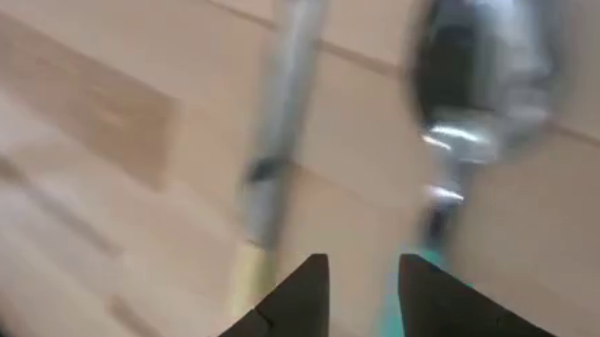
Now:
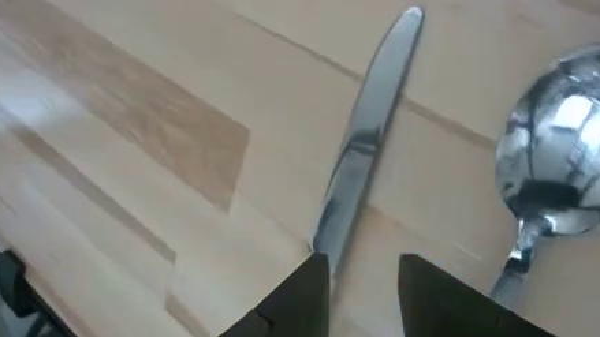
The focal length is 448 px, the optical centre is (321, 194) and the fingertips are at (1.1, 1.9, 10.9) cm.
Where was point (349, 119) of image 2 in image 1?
[266, 72]
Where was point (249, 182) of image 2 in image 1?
[179, 156]
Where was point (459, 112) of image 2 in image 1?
[374, 45]
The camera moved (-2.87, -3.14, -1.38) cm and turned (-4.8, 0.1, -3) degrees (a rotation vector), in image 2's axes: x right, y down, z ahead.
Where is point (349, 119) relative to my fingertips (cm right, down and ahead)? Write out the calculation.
In image 1: (266, 72)
Lens distortion: small
Corrected for the turn = (266, 72) rotated by (4.8, -0.1, 3) degrees = (271, 28)
Disparity in y = 28 - 119 = -91 px
Pixels from centre = 28 - 194 = -166 px
Depth = (focal length * move down - pixels from centre * move ahead) / disparity = (448 * (-3.14) - (-166) * (-1.38)) / (-91) = (-1406.72 - 229.08) / (-91) = -1635.8 / (-91) = 18.0 cm
Right of the camera = (x - centre x) * depth / focal length = (349 - 321) * 18.0 / 448 = 1.1 cm
Down from the camera = (y - centre y) * depth / focal length = (119 - 194) * 18.0 / 448 = -3.0 cm
Offset = (right, down, depth) - fingertips = (1.1, -3.0, 18.0) - (1.1, 1.9, 10.9) = (0.0, -4.9, 7.1) cm
Between the fingers? no
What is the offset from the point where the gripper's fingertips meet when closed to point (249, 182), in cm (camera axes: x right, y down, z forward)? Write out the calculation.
In image 1: (179, 156)
Lens distortion: small
Corrected for the turn = (179, 156) rotated by (4.8, -0.1, 3) degrees = (180, 110)
Disparity in y = 110 - 182 = -72 px
Pixels from centre = 110 - 194 = -84 px
Depth = (focal length * move down - pixels from centre * move ahead) / disparity = (448 * (-3.14) - (-84) * (-1.38)) / (-72) = (-1406.72 - 115.92) / (-72) = -1522.64 / (-72) = 21.1 cm
Right of the camera = (x - centre x) * depth / focal length = (249 - 321) * 21.1 / 448 = -3.4 cm
Down from the camera = (y - centre y) * depth / focal length = (182 - 194) * 21.1 / 448 = -0.6 cm
Offset = (right, down, depth) - fingertips = (-3.4, -0.6, 21.1) - (1.1, 1.9, 10.9) = (-4.5, -2.5, 10.2) cm
Between the fingers? no
